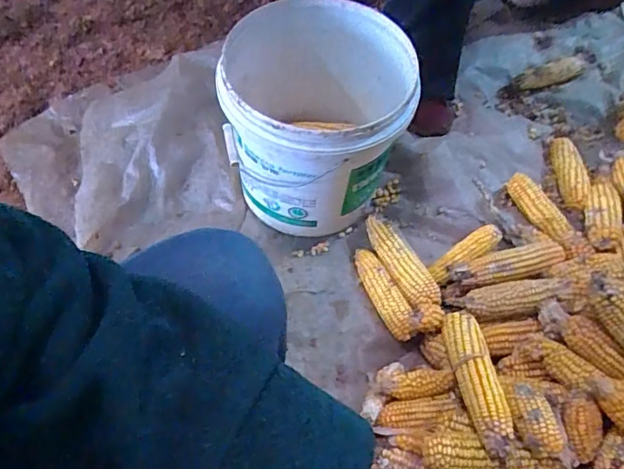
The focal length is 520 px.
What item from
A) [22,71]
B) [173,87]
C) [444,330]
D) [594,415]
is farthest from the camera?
[22,71]

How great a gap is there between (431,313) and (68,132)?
71.4cm

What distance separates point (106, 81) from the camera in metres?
0.981

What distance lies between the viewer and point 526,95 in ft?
3.157

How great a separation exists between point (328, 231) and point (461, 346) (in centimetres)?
27.6

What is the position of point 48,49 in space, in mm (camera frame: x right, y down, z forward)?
(-536, -376, 1041)

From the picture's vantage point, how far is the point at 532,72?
0.975 meters

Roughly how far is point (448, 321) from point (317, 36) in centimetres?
43.7

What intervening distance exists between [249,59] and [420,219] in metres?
0.365

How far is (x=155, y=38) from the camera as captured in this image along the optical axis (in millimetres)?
1053

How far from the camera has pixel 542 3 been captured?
1015 mm

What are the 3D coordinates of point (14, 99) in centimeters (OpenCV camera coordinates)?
(-57.1, -25.8, 97.5)

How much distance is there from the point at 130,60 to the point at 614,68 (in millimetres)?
927

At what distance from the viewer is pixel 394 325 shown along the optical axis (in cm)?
73.6

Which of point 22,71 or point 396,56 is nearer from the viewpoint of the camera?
point 396,56

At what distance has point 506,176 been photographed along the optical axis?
881 millimetres

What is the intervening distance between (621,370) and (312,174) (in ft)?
1.398

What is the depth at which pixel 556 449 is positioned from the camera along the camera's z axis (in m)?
0.562

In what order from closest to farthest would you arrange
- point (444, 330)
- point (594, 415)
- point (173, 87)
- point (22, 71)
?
point (594, 415) < point (444, 330) < point (173, 87) < point (22, 71)

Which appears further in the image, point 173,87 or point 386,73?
point 173,87

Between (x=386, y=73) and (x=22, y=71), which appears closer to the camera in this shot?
(x=386, y=73)

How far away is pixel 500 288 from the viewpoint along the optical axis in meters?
0.718

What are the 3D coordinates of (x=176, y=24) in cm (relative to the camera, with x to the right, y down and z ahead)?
(-28.2, -43.6, 107.6)
